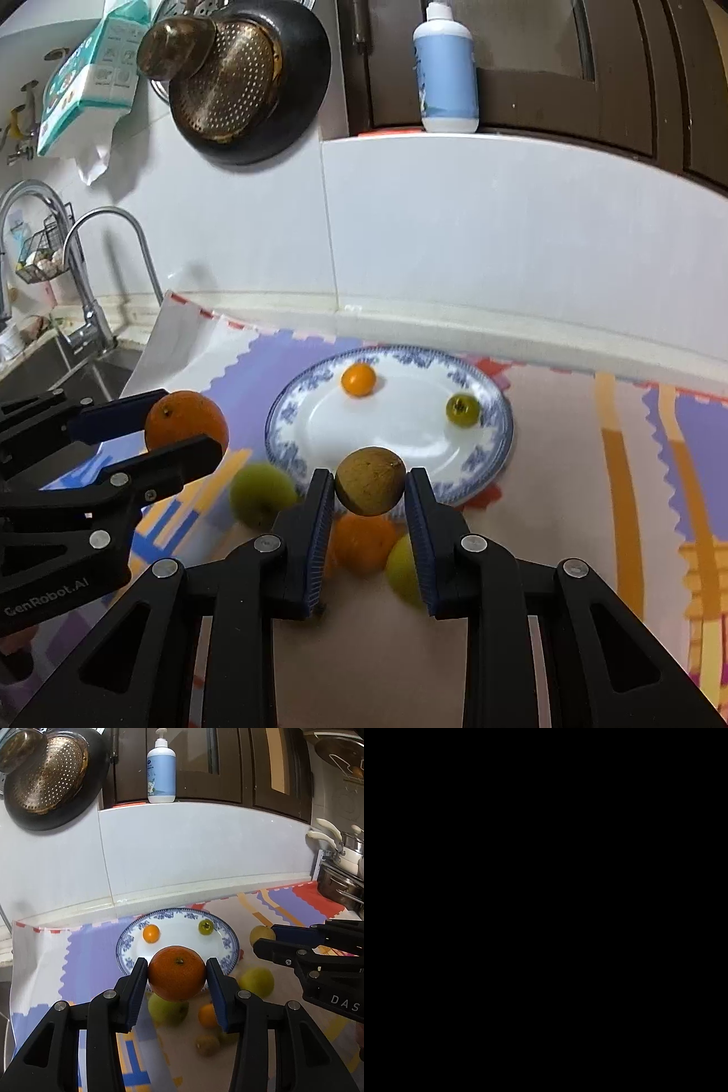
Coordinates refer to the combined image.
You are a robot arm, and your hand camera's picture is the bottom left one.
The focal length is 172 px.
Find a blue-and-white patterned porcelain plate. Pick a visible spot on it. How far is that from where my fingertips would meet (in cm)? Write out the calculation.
Where the fingertips would meet: at (176, 963), depth ≈ 13.1 cm
Blue-and-white patterned porcelain plate: at (223, 935), depth ≈ 31.7 cm
Ahead = object depth - fingertip depth = 31.7 - 13.1 = 18.6 cm
Right of the fingertips ≈ 9.0 cm
Down from the fingertips ≈ -0.2 cm
Total distance = √(ahead² + right² + down²) = √(18.6² + 9.0² + (-0.2)²) = 20.7 cm
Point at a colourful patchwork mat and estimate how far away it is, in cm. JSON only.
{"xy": [89, 946], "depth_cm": 31.0}
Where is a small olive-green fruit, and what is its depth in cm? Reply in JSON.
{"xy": [206, 927], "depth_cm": 32.3}
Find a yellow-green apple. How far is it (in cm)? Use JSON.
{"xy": [167, 1008], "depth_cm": 17.2}
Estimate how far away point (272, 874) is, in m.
0.47
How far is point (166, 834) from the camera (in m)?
0.32
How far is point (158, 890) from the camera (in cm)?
38.5
